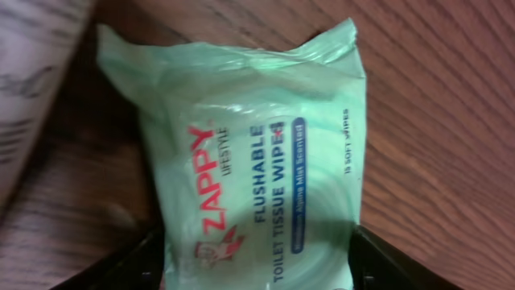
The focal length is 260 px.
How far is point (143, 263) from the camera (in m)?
0.08
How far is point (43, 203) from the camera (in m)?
0.08
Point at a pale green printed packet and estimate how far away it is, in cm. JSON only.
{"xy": [253, 112], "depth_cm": 7.0}
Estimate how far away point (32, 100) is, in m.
0.04
